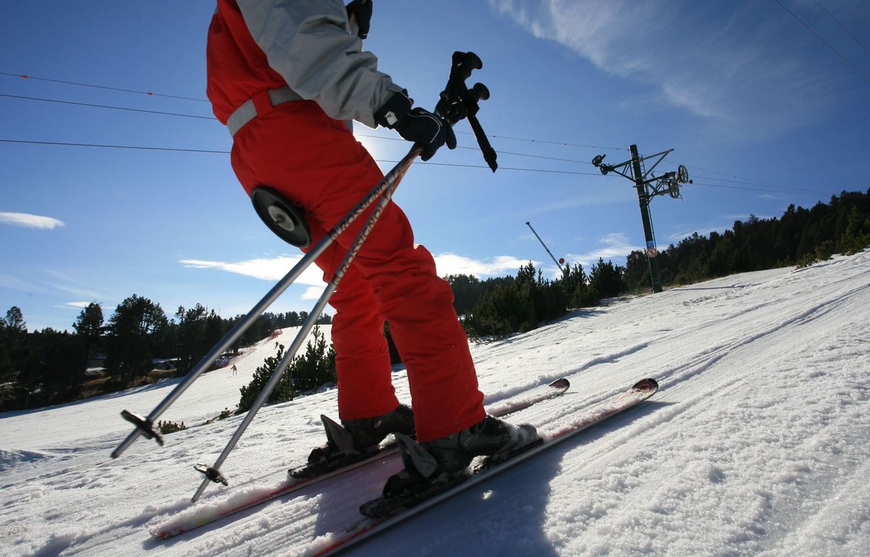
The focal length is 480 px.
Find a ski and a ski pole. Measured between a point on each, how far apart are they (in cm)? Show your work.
Ski: pixel (294, 486), depth: about 120.6 cm
Ski pole: pixel (308, 322), depth: about 116.9 cm
Difference in the image plane: about 42.1 cm
Depth difference = 120.6 - 116.9 = 3.7 cm
Total distance = sqrt(difference in the image plane^2 + depth difference^2) = sqrt(42.1^2 + 3.7^2) = 42.3 cm
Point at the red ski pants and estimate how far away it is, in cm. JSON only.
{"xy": [373, 273], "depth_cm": 112.9}
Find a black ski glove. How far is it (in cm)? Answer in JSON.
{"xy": [416, 125], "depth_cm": 110.5}
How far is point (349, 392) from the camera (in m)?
1.322
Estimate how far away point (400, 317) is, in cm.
108.6
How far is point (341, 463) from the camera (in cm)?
128.5
